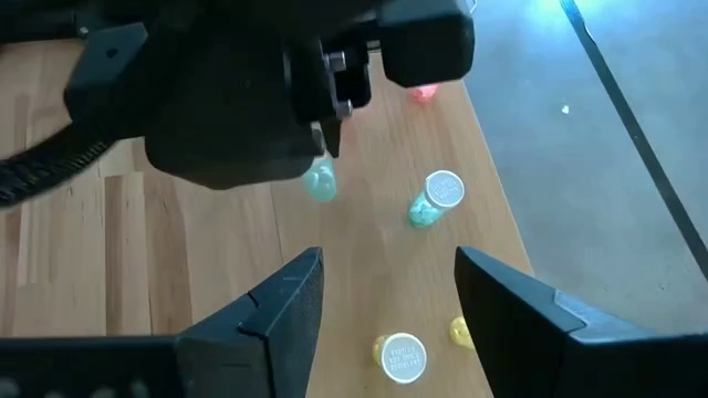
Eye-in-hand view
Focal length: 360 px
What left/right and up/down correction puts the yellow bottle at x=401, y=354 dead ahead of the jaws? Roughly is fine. 1 centimeter right, then 10 centimeters down
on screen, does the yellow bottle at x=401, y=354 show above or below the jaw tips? Below
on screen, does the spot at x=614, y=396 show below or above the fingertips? Below
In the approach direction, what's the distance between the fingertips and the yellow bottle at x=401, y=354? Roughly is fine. Around 7 centimeters
